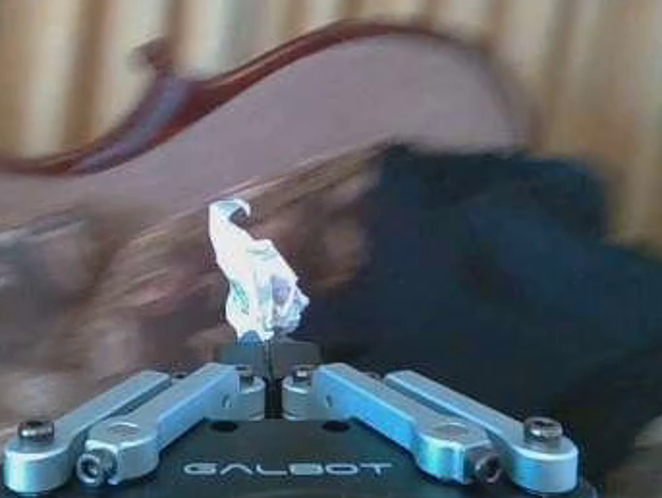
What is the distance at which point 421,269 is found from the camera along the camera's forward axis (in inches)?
38.21

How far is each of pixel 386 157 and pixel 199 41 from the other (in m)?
0.995

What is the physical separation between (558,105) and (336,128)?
3.160ft

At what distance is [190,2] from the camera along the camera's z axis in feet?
6.294

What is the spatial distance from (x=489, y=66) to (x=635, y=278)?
0.751 m

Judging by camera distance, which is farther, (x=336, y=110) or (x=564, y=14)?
(x=564, y=14)

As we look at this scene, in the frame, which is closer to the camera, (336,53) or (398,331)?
(398,331)

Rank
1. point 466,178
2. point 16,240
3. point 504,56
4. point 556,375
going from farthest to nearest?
1. point 504,56
2. point 16,240
3. point 466,178
4. point 556,375

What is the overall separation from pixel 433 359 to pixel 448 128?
69.5 centimetres

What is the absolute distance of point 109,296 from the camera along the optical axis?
1.300 m

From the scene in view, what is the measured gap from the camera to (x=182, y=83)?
149.3 cm

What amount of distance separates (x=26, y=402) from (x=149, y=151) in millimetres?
569

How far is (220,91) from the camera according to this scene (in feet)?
4.974

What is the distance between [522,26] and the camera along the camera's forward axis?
2.094 meters

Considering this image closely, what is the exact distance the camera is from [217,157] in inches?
58.20

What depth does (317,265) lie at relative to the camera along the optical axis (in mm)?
1311

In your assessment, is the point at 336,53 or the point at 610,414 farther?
the point at 336,53

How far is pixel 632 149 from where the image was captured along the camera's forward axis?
2235mm

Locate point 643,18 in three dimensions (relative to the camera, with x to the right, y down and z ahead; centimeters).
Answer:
(86.0, -64.4, 217.0)

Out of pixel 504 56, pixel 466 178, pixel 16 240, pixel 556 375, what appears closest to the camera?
pixel 556 375

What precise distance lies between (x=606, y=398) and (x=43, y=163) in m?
1.121

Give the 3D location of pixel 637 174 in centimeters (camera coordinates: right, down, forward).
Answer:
(85.1, -21.5, 223.6)

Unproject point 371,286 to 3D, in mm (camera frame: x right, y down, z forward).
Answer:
(51, 48, 1031)
